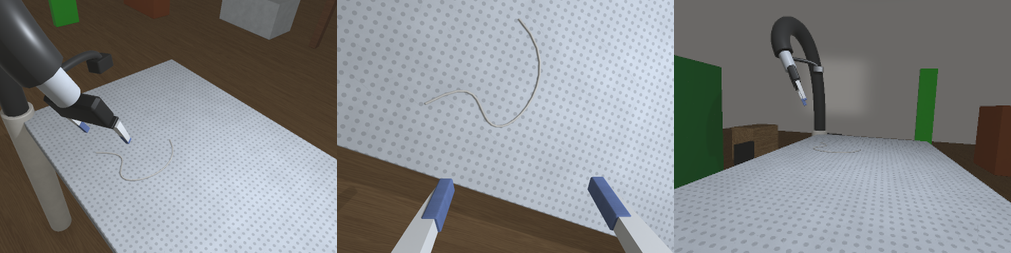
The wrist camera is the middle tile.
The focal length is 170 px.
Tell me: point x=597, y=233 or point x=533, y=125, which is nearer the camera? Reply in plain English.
Point x=533, y=125 is in front.
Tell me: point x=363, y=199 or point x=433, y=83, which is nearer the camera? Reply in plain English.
Point x=433, y=83 is in front.
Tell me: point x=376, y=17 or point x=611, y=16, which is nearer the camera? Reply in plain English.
Point x=376, y=17 is in front.
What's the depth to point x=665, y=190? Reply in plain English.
Depth: 35.0 centimetres.
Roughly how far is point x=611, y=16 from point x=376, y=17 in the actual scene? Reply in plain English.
I get 38.8 centimetres.
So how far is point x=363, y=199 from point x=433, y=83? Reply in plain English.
roughly 88.4 centimetres
